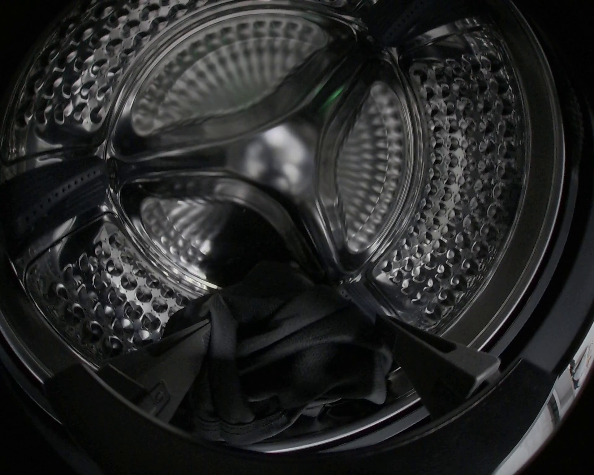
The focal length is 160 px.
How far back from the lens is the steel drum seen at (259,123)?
approximately 0.150 m
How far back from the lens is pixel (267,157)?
approximately 0.167 m
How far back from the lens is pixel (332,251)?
approximately 0.252 m
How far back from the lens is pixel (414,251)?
approximately 0.243 m
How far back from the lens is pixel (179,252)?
approximately 0.221 m
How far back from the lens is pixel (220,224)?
approximately 0.206 m
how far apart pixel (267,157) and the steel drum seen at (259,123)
approximately 0.040 m
